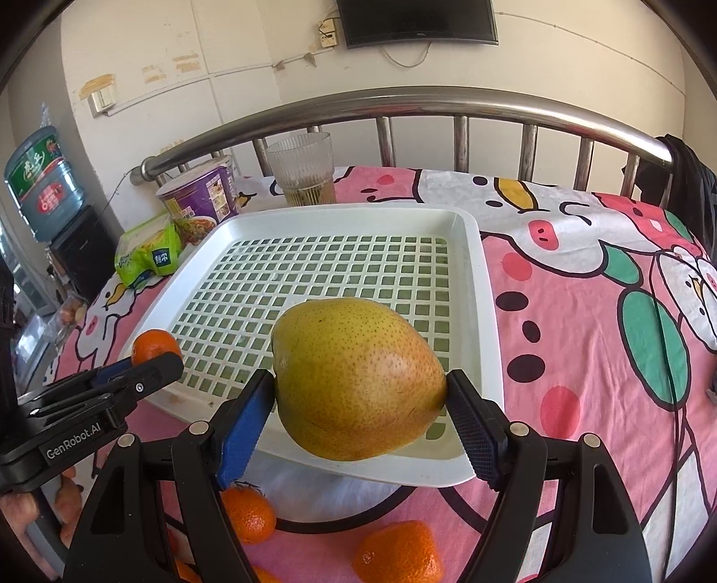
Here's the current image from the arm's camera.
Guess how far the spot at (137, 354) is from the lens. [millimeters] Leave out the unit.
134

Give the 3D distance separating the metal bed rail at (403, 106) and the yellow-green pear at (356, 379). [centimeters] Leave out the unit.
48.2

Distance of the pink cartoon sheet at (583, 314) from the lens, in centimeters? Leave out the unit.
18.8

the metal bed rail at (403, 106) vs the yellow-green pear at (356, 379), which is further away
metal bed rail

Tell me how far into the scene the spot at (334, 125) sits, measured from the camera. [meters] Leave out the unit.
1.355

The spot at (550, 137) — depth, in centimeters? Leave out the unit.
101.1

